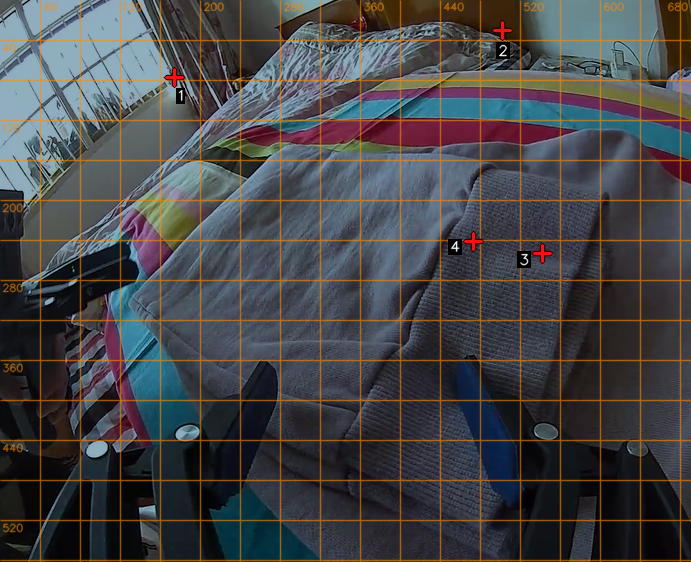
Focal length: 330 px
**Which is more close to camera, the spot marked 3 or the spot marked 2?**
the spot marked 3

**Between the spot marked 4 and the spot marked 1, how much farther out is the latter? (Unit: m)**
1.608 meters

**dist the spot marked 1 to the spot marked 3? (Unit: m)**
2.479 meters

